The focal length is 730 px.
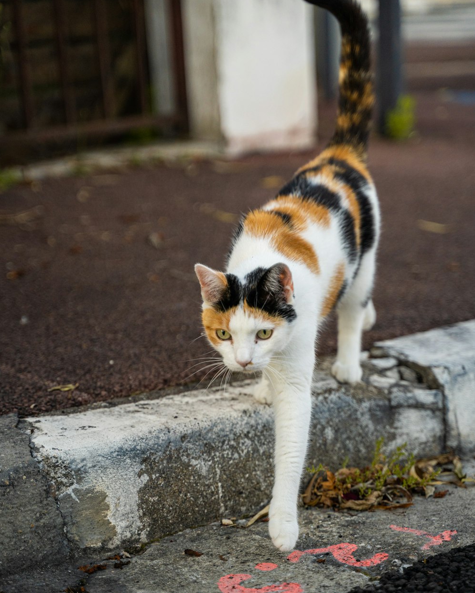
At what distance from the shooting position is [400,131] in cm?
709

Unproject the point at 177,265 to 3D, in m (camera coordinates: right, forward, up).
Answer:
(-0.34, 4.11, 0.18)

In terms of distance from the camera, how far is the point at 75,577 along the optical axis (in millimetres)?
2147

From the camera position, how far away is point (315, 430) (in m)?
2.65

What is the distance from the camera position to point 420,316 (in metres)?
3.44

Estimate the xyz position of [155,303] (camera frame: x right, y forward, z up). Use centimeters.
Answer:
(-40, 357, -3)

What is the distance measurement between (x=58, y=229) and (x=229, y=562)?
2.96m

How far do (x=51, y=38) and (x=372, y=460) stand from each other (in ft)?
16.5

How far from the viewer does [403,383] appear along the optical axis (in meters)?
2.91

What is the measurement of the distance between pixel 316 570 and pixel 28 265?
8.42 ft

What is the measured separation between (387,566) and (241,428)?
2.15 feet

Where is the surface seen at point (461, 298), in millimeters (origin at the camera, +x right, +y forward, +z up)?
(1109, 3616, -11)

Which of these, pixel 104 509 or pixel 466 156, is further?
pixel 466 156

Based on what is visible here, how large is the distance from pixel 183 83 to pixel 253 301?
485cm

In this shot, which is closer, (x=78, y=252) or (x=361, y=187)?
(x=361, y=187)

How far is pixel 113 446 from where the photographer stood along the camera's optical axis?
230 centimetres

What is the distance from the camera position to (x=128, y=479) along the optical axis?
2.32 m

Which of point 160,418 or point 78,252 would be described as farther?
point 78,252

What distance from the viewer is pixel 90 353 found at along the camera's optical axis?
9.93 ft

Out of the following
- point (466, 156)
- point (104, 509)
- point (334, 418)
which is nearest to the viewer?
point (104, 509)

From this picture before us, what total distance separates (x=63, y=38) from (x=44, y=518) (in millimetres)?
4617

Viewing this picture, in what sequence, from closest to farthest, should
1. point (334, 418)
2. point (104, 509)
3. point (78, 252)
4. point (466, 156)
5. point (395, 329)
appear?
point (104, 509) → point (334, 418) → point (395, 329) → point (78, 252) → point (466, 156)

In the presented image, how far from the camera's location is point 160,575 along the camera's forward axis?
215 cm
